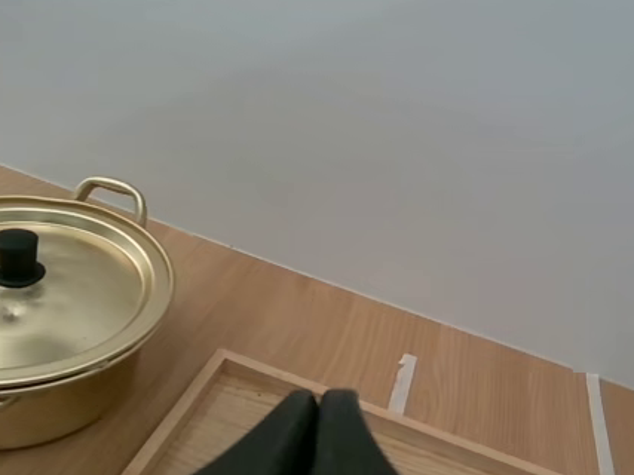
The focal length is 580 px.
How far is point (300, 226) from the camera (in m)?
0.510
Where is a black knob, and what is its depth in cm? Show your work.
Position in the image: (15, 269)
Opposite edges: (16, 229), (16, 287)
Apparent span = 287 - 229 = 58 px
Physical span ≈ 3.2 cm
Distance from the camera = focal length × physical span / apparent span = 580 × 3.2 / 58 = 32.0 cm
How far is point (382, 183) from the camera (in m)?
0.473
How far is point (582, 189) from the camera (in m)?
0.440
